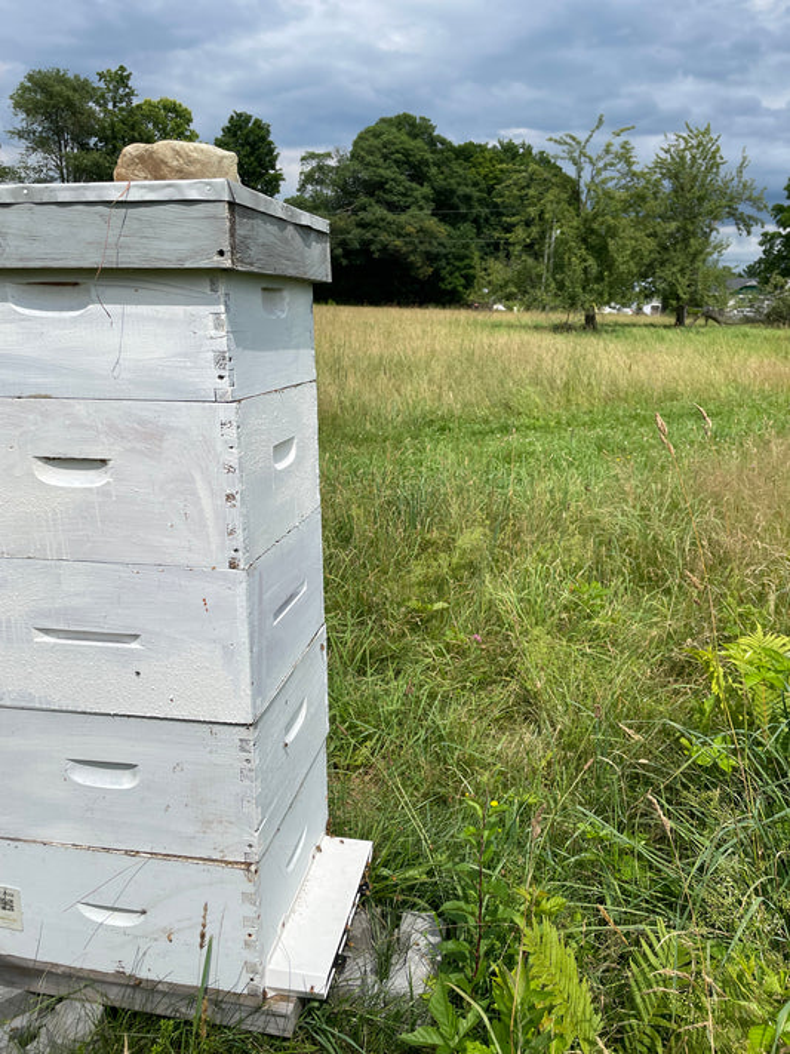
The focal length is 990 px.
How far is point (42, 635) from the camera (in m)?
1.498
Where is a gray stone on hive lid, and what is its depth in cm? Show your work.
Location: (175, 162)
Endpoints: (119, 162), (237, 162)
Size in pixels = 237 - 119 = 118 px
Physical size ~ 18.0 cm
Depth = focal length * physical size / size in pixels = 990 * 18.0 / 118 = 151.0 cm
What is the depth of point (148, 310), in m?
1.358
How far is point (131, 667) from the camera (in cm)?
147.3
